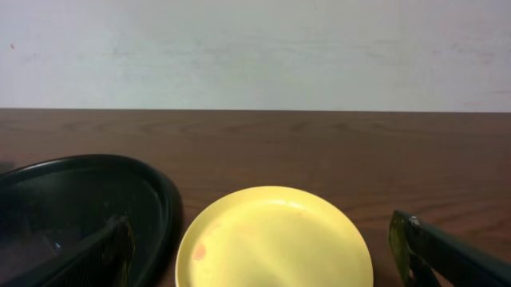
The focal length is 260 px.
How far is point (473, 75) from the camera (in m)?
0.550
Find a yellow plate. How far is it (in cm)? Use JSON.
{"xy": [270, 238], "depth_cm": 29.5}
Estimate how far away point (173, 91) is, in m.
0.634
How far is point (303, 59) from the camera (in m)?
0.569
